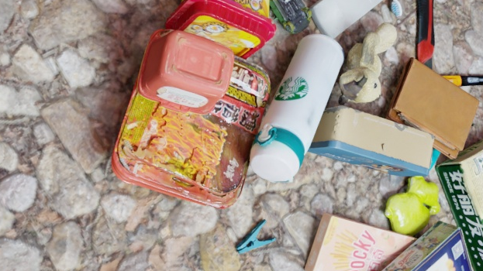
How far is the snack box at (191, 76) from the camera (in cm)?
77.6
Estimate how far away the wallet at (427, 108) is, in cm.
105.2
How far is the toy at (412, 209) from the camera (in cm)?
103.5
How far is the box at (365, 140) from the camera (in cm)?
97.3
